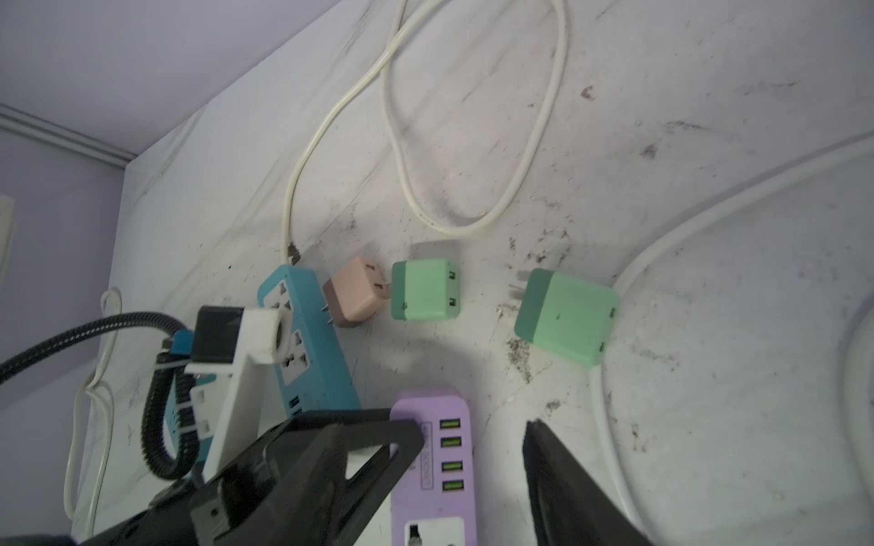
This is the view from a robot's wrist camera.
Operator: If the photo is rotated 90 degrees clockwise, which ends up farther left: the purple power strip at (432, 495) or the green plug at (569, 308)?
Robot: the purple power strip
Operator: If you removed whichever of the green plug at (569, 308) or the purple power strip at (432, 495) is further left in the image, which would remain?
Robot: the green plug
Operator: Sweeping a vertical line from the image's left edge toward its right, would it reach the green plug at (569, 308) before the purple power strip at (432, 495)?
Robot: no
